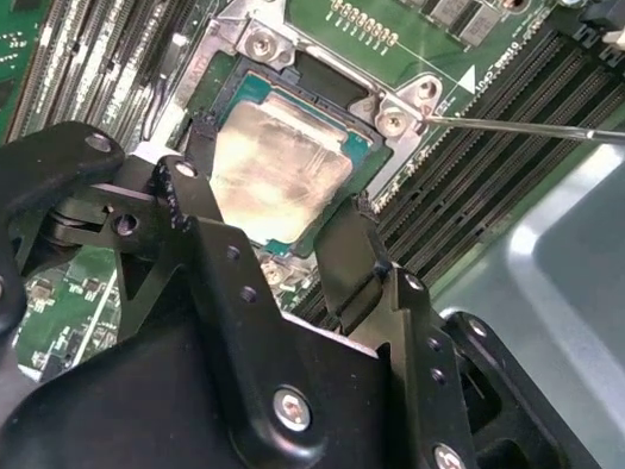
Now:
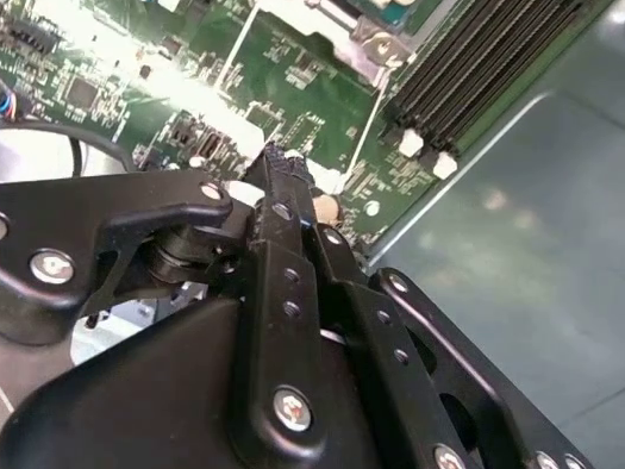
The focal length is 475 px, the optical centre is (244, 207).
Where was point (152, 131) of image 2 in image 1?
[47, 341]
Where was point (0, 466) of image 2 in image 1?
on the gripper
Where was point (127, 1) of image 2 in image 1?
out of view
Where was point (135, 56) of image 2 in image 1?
hidden
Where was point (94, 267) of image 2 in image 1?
on the gripper
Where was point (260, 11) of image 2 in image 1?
hidden
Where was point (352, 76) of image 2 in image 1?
hidden
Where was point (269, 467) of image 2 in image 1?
on the gripper
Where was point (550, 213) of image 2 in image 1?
out of view
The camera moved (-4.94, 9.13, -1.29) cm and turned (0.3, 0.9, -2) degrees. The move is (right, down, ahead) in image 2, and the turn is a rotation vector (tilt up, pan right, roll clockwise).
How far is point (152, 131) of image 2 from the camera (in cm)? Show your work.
Match in image 1: (47, 341)
Lens distortion: small
Corrected for the turn = (47, 341) rotated by (-0.3, -0.9, 2) degrees = (33, 337)
Parallax in y = 337 − 131 = 206 px
Pixels from centre = 337 − 207 = 130 px
Depth = (focal length × move down − pixels from centre × move ahead) ÷ parallax = (475 × 9.13 − 130 × (-1.29)) ÷ 206 = (4336.75 − (-167.7)) ÷ 206 = 4504.45 ÷ 206 = 21.9 cm
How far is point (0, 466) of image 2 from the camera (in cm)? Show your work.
Match in image 1: it moves with the camera, so can't triangulate
Depth by eye ≈ 4.8 cm
